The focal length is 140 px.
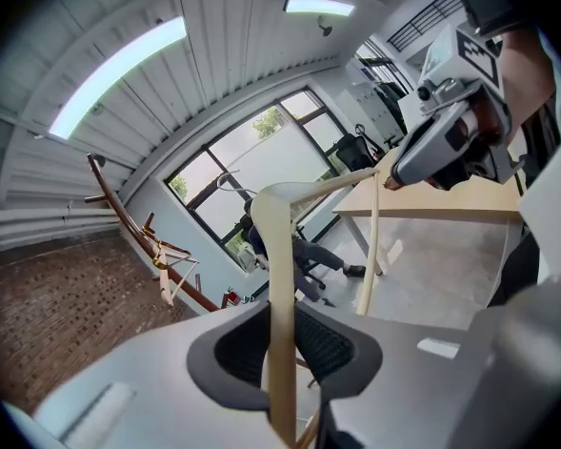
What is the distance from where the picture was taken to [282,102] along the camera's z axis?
98.35 inches

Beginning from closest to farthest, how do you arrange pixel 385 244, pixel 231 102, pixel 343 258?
pixel 385 244, pixel 343 258, pixel 231 102

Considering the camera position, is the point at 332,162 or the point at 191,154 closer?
the point at 191,154

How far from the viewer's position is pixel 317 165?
2748 mm

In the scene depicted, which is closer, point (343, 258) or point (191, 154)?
point (343, 258)

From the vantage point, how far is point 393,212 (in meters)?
0.540

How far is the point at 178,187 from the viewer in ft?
7.151

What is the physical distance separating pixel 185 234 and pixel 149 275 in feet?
3.000

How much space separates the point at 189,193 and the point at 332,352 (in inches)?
109.39

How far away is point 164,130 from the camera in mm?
1517

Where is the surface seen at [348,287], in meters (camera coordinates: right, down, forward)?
(0.660, 0.609, 1.251)

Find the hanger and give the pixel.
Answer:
[282,265]

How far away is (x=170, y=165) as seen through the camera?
6.277 feet

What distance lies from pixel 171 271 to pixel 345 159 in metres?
2.595

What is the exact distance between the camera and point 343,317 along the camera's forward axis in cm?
7.2

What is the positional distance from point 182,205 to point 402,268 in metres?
3.028

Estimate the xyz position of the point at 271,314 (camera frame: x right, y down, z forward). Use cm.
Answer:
(-0.6, 6.6, 9.5)

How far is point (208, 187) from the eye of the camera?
2292 mm
